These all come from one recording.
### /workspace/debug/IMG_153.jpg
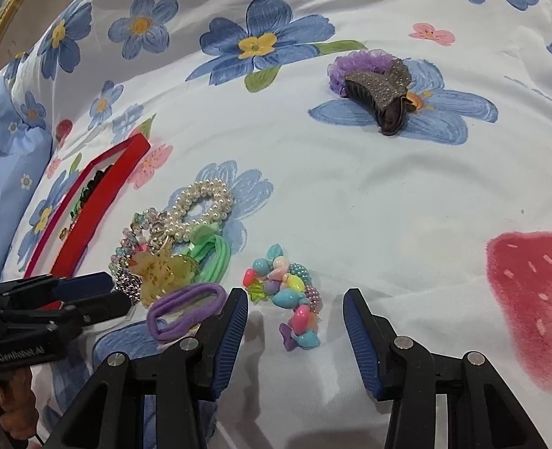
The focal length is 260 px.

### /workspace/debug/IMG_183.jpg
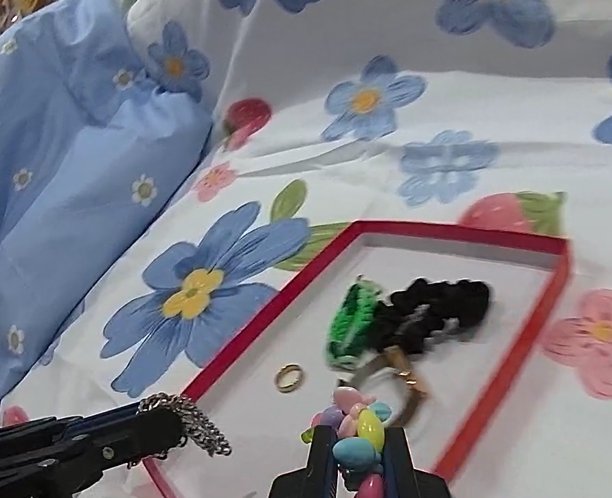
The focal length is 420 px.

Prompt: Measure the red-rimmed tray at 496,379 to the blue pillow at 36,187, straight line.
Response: Somewhere around 0.813 meters.

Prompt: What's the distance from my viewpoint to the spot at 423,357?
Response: The camera is 0.260 meters from the spot at 423,357.

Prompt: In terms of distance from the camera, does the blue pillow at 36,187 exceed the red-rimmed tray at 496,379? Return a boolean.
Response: True

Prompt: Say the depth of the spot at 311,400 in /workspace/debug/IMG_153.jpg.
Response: Depth: 0.086 meters.

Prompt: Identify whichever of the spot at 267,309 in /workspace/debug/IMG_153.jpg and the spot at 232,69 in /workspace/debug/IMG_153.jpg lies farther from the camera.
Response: The farther one is the spot at 232,69 in /workspace/debug/IMG_153.jpg.

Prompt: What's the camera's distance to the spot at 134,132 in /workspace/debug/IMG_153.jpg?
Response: That's 0.399 meters.

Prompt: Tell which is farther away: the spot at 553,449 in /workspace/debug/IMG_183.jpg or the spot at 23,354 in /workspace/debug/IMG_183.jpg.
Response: Farther: the spot at 23,354 in /workspace/debug/IMG_183.jpg

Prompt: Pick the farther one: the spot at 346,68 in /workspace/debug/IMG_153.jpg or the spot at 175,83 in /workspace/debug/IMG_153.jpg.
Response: The spot at 175,83 in /workspace/debug/IMG_153.jpg is further.

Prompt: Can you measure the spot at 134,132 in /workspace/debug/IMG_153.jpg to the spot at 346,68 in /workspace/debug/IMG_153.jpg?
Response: Straight line: 0.376 meters.

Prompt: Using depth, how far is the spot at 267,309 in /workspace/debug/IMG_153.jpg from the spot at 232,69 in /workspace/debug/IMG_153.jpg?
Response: It's about 0.397 meters.

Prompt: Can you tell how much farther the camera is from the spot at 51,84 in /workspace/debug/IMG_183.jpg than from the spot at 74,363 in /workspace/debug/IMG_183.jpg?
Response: Approximately 0.260 meters.

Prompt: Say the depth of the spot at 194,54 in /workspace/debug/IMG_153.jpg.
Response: Depth: 0.443 meters.

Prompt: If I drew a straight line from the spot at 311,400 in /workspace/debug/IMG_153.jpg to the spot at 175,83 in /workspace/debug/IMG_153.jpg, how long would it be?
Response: Approximately 0.542 meters.

